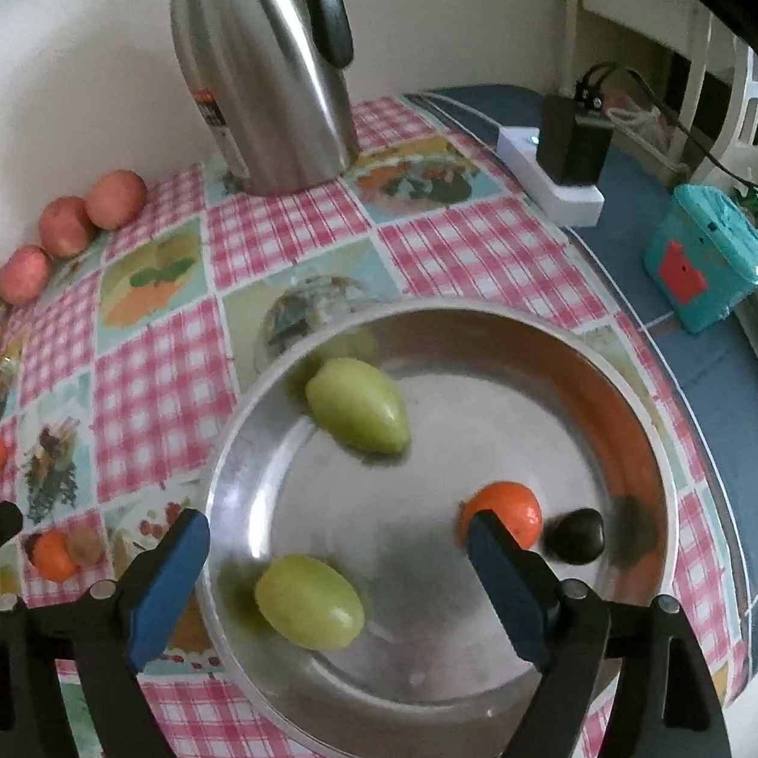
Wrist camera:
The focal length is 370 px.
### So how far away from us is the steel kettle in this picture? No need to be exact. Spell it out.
twenty centimetres

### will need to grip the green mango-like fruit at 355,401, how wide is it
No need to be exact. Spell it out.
four centimetres

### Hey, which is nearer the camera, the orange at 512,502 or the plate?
the orange

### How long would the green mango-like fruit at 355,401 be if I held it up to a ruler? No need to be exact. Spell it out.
five centimetres

